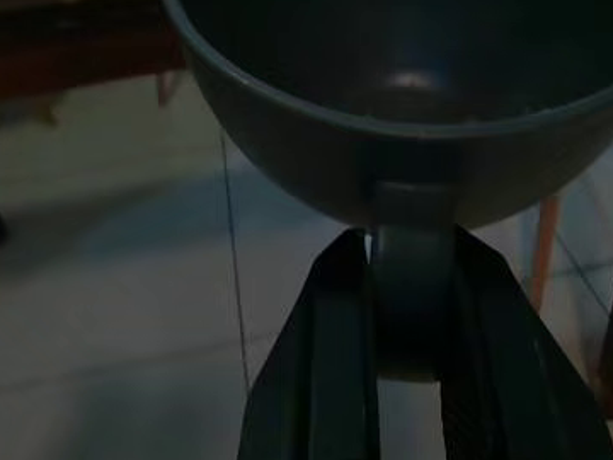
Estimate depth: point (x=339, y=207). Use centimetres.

10.5 cm

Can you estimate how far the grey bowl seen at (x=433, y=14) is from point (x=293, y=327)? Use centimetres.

9.7 cm

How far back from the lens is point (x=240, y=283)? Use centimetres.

117.5 cm

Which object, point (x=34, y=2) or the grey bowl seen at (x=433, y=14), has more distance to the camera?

point (x=34, y=2)

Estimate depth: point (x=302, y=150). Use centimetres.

9.3 cm

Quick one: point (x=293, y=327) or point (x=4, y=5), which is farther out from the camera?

point (x=4, y=5)

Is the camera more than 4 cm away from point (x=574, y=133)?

yes

